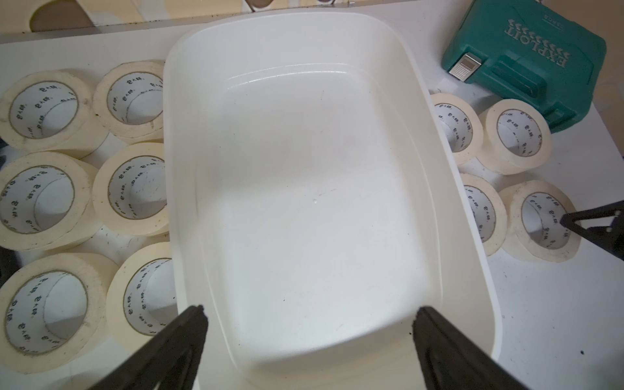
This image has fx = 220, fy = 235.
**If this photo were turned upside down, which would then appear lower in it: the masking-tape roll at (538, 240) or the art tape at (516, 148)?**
The art tape

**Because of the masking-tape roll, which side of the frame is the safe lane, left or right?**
Left

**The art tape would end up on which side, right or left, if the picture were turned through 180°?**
Left

